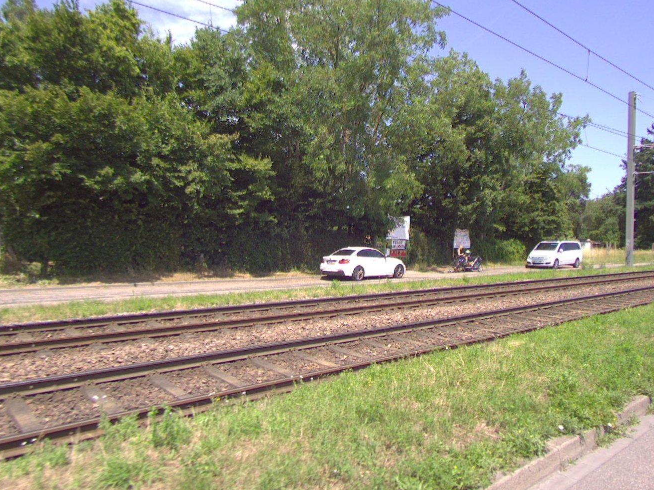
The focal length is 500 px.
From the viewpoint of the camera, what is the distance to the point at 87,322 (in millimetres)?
8699

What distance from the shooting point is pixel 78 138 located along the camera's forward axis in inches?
601

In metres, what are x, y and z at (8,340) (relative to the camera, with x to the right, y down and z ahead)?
(-5.00, 1.44, 7.63)

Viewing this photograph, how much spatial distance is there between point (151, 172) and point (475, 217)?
19.5m

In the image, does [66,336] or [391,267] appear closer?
[66,336]

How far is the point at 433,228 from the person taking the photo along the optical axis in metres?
31.0

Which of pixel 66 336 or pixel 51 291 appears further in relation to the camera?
pixel 51 291

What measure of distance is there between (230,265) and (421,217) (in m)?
13.9

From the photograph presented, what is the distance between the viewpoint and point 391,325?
29.1ft

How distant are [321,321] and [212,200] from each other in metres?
12.6

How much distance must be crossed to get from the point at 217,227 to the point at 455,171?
15976 mm

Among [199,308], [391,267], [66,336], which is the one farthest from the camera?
[391,267]

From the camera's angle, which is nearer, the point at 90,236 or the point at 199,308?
the point at 199,308

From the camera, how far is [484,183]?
3132 cm

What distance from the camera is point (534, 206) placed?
38278 millimetres

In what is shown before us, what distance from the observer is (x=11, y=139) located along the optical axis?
15.8m

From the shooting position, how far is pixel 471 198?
3059 cm

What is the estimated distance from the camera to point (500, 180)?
119 ft

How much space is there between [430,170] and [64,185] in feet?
67.6

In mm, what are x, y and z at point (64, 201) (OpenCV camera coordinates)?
(-9162, -1463, 17056)

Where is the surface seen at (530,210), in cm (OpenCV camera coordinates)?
(1572, -260, 3890)

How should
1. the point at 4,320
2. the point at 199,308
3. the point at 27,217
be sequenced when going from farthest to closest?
the point at 27,217, the point at 199,308, the point at 4,320

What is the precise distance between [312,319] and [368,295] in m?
3.78
